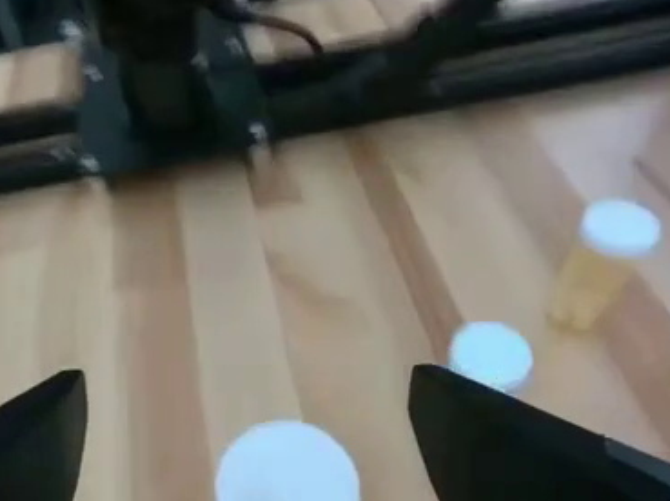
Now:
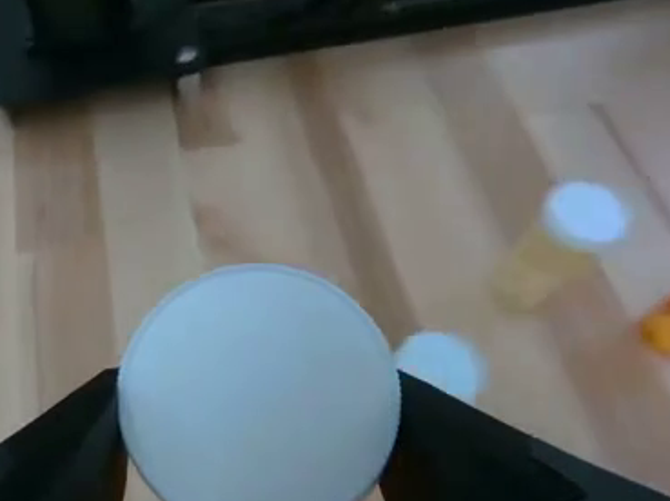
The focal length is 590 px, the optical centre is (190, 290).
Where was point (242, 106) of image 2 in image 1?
[306, 172]
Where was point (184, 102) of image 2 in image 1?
[256, 170]
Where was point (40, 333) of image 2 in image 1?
[132, 356]
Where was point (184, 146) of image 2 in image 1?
[257, 205]
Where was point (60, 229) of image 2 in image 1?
[149, 273]
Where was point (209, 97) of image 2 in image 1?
[277, 166]
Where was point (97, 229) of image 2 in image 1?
[181, 272]
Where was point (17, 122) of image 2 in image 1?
[113, 191]
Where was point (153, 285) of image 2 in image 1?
[231, 316]
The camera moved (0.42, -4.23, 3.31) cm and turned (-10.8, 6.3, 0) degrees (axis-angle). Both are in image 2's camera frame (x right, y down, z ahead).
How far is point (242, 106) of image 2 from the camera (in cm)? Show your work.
Match in image 1: (306, 172)
Lens distortion: small
With the camera's turn undone = (306, 172) rotated by (10.8, -6.3, 0) degrees = (244, 53)
Disparity in y = 53 - 106 = -53 px
Pixels from centre = 53 - 290 = -237 px
Depth = (focal length · move down - pixels from centre · move ahead) / disparity = (590 · (-4.23) - (-237) · 3.31) / (-53) = (-2495.7 - (-784.47)) / (-53) = -1711.23 / (-53) = 32.3 cm
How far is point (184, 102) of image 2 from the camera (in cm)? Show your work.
Match in image 1: (256, 170)
Lens distortion: small
With the camera's turn undone = (256, 170) rotated by (10.8, -6.3, 0) degrees = (193, 49)
Disparity in y = 49 - 102 = -53 px
Pixels from centre = 49 - 290 = -241 px
Depth = (focal length · move down - pixels from centre · move ahead) / disparity = (590 · (-4.23) - (-241) · 3.31) / (-53) = (-2495.7 - (-797.71)) / (-53) = -1697.99 / (-53) = 32.0 cm
